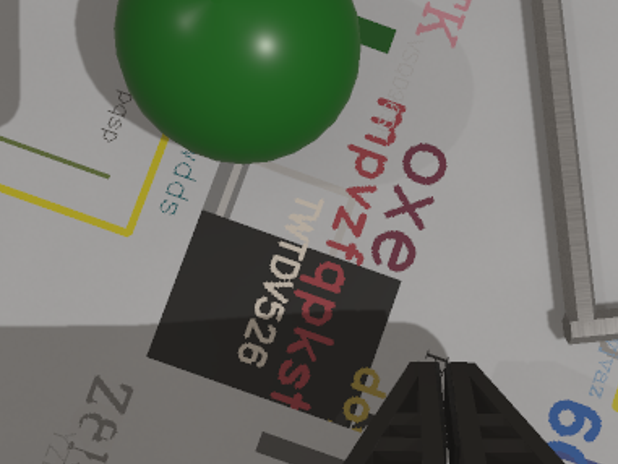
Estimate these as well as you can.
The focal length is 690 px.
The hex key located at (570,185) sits 0.13m from the camera.
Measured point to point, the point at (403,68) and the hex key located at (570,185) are 0.04m apart.
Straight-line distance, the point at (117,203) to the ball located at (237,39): 0.05m.
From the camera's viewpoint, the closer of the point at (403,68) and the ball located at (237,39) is the ball located at (237,39).
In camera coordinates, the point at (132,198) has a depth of 0.14m.
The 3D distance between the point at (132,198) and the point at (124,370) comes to 0.03m.
